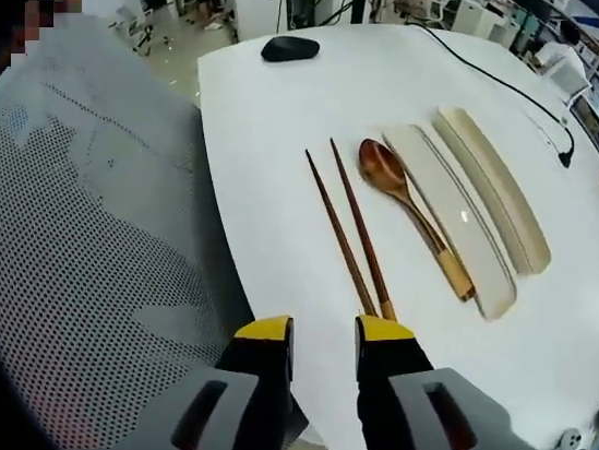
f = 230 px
What's the depth to the surface at column 286, row 201?
215 millimetres.
What's the depth to the surface at column 443, row 249?
181 millimetres.
What's the depth to the surface at column 421, row 137?
237 millimetres.
What's the depth to the surface at column 492, row 293?
162 millimetres.
